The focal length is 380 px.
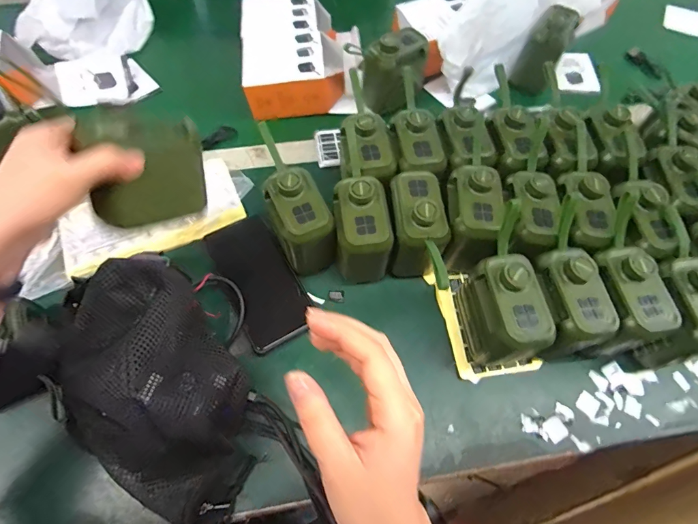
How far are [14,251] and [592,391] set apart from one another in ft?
1.699

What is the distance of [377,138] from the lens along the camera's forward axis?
0.427 meters

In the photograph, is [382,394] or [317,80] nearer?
[382,394]

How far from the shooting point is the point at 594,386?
1.305 feet

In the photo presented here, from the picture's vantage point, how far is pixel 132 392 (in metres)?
0.339

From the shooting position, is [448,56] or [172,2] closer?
[448,56]

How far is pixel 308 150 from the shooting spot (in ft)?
1.753

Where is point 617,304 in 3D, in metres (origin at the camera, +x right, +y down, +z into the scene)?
(0.241, 0.038, 0.343)

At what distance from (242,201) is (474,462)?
39.2 centimetres

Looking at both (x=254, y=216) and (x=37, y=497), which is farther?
(x=254, y=216)

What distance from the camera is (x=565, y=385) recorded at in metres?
0.397

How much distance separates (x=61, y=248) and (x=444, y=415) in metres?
0.481

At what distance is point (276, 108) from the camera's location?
554 millimetres

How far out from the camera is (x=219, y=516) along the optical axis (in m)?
0.338

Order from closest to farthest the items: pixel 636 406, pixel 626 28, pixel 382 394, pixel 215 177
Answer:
pixel 382 394 < pixel 636 406 < pixel 215 177 < pixel 626 28

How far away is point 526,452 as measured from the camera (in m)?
0.372

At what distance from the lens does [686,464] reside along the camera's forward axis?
1.354 ft

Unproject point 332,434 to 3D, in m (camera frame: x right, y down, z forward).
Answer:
(-0.009, 0.091, 0.202)

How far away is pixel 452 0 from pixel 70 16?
60.3 cm

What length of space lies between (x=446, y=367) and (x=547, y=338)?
11.6 cm

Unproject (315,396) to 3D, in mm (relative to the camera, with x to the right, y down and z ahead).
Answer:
(-18, 74, 209)

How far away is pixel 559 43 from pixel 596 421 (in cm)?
48.2

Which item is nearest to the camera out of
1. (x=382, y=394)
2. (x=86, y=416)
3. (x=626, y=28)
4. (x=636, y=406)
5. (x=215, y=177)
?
(x=382, y=394)
